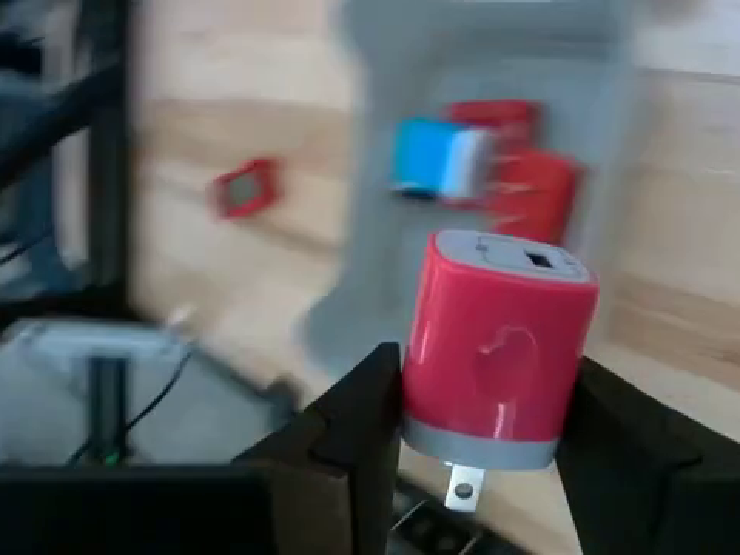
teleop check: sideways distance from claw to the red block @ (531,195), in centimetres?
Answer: right 3.3 centimetres
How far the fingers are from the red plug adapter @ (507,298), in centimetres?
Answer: 3.4 centimetres
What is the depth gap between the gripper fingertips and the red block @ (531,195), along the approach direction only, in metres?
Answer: 0.114 metres
